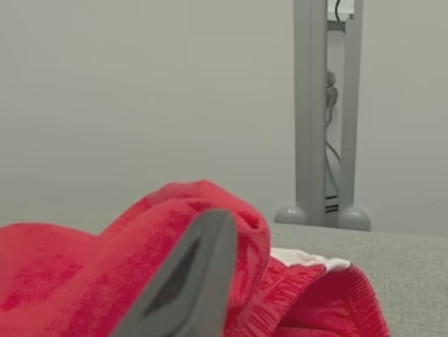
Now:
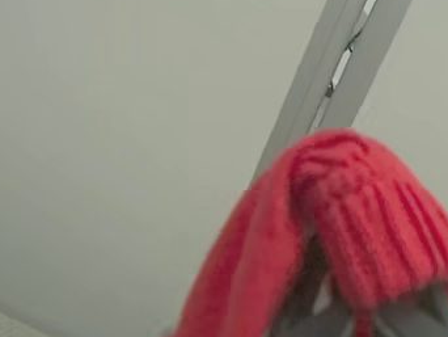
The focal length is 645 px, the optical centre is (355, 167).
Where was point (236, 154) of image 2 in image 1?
[278, 6]
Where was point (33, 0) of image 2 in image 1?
out of view
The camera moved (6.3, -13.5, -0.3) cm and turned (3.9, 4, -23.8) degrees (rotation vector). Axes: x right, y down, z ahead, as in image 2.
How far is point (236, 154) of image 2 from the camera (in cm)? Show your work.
Same point in image 1: (278, 6)
Lens distortion: small
With the camera's turn undone = (278, 6) rotated by (-3.9, -4, 23.8) degrees = (297, 23)
Parallax in y = 23 - 154 = -131 px
Pixels from centre = 23 - 167 = -144 px
Depth = (focal length * move down - pixels from centre * move ahead) / parallax = (645 * (-13.5) - (-144) * (-0.3)) / (-131) = (-8707.5 - 43.2) / (-131) = -8750.7 / (-131) = 66.8 cm
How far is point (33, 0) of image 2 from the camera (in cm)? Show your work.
Same point in image 1: out of view, so can't triangulate
Estimated depth: about 66.0 cm
